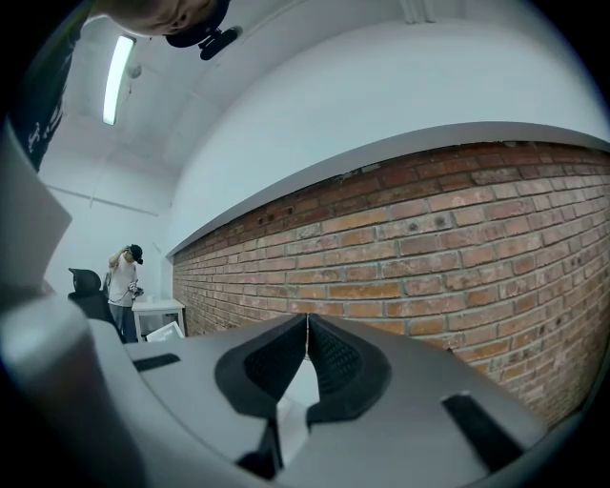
Point (245,246) and point (319,157): distance in centimetres? -> Best guess: 61.0 centimeters.
Which is the closer of the two, point (245,246) or point (316,281)? -> The nearer one is point (316,281).
Point (203,294) — depth in centimetres? -> I'd say 105.0 centimeters.
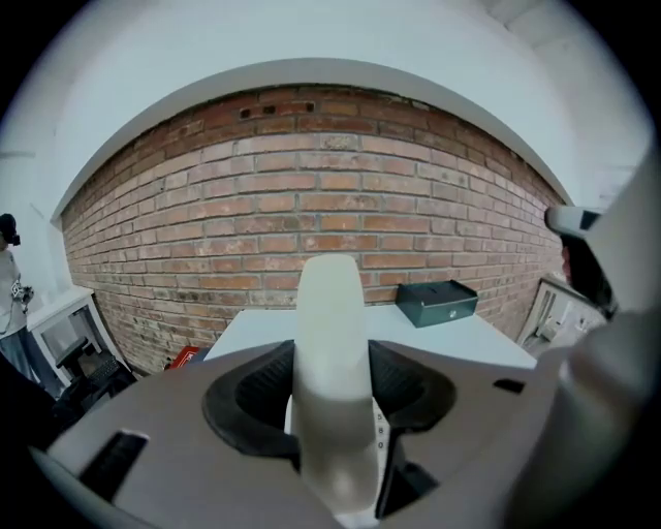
The handset seen at (331,342) and the wall seen at (311,208): distance in centimetres? -> Best guess: 40.7 centimeters.
Which is the closer of the two, the handset seen at (331,342) or the wall seen at (311,208)? -> The nearer one is the handset.
Point (314,250) — depth in centimetres? -> I'd say 46.5 centimeters.
